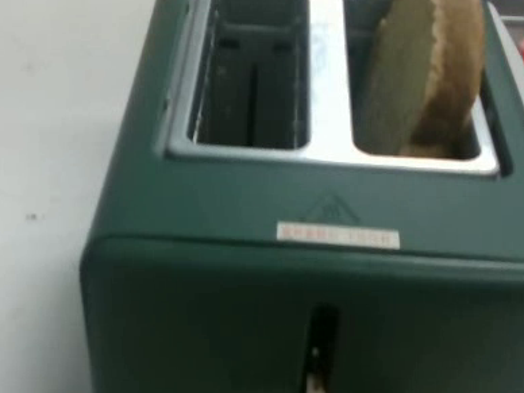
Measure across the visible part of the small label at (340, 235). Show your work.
Physical span ~ 2.9 cm
Edges: (277, 231), (398, 239)
Apparent span = sqrt((398 - 277)**2 + (239 - 231)**2) = 121 px
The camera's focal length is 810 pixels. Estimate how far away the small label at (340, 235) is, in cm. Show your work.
Depth = focal length * physical span / apparent span = 810 * 2.9 / 121 = 19.4 cm
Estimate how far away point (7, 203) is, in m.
0.434
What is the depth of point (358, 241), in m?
0.196
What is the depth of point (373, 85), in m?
0.272
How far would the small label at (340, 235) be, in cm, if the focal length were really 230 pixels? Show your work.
Depth = focal length * physical span / apparent span = 230 * 2.9 / 121 = 5.5 cm
